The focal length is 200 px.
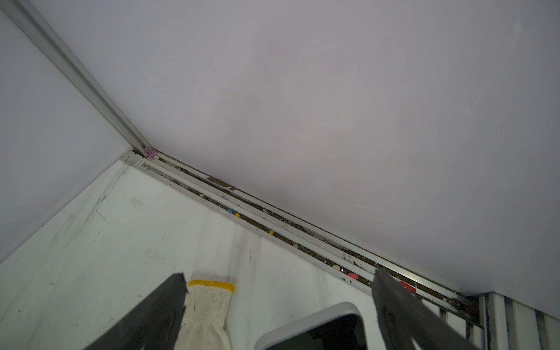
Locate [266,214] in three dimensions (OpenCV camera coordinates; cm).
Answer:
(-2.1, 8.2, 40.0)

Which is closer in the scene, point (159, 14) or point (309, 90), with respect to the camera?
point (309, 90)

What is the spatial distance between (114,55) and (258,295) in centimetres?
39.1

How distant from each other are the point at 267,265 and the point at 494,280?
0.288 meters

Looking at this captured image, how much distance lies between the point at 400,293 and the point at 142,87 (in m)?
0.400

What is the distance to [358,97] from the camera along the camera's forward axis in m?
0.160

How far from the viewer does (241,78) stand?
204mm

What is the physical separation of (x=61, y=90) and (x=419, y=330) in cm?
58.3

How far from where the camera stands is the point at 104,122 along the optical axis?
447 mm

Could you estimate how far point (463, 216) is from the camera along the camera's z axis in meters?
0.194

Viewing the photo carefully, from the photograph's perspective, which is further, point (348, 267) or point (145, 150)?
point (145, 150)

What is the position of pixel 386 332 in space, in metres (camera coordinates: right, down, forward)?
(0.047, 0.064, 0.083)

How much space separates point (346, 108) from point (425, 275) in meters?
0.302

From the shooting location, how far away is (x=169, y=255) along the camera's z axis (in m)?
0.327

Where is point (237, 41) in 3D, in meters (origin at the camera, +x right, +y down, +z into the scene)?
(-0.035, -0.109, 0.176)

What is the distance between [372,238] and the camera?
308mm

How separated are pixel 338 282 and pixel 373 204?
0.391ft

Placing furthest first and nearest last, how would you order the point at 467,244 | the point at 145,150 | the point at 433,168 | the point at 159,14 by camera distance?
the point at 145,150, the point at 467,244, the point at 159,14, the point at 433,168

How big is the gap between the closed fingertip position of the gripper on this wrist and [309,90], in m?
0.147

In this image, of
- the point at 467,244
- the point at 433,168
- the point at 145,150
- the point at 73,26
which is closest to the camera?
the point at 433,168

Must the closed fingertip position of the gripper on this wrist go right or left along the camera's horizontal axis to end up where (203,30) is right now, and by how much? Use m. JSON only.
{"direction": "left", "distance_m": 0.069}

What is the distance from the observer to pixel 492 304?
10.08 inches

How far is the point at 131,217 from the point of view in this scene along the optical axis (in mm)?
375

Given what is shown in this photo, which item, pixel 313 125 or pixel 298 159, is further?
pixel 298 159

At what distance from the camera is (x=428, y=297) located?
0.294 meters

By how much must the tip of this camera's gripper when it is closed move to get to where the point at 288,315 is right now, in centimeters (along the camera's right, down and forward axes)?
(1.6, 13.1, 16.9)

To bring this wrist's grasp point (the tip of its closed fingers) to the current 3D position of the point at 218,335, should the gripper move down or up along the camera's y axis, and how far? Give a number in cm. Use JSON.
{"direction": "down", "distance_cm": 14.8}
